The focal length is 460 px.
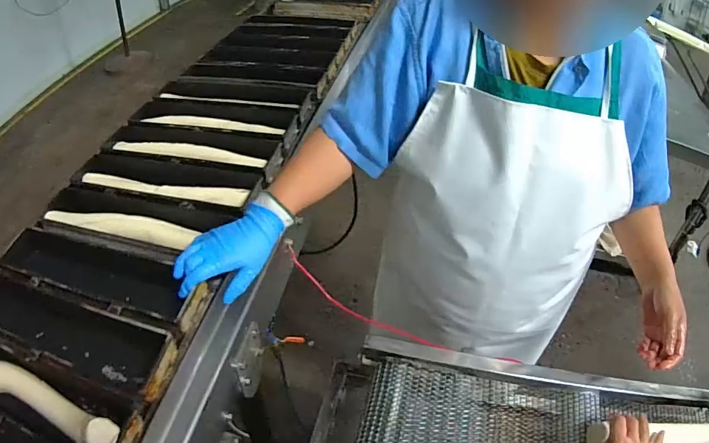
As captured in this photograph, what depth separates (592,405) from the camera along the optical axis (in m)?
0.60

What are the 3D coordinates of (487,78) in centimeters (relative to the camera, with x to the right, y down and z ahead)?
(17.2, -18.1, 54.2)

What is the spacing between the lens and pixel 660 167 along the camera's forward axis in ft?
1.90

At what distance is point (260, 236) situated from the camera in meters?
0.61

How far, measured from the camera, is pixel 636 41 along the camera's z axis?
1.635ft

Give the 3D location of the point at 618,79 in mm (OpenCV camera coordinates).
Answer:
(357, -190, 512)

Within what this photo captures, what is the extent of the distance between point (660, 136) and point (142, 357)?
2.686 ft

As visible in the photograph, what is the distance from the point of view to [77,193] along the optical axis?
719 mm

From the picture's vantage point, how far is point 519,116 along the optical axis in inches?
20.69

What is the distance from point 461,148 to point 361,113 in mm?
152

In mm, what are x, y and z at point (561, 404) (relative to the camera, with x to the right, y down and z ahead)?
(322, 272, 602)

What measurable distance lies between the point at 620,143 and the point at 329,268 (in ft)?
4.19

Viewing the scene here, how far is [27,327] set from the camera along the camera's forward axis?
0.55 meters

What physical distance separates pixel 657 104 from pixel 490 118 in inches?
10.44

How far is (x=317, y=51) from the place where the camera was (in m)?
1.30

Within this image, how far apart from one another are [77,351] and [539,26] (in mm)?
798

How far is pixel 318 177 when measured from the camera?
0.64m

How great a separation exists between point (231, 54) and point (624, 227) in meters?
1.06
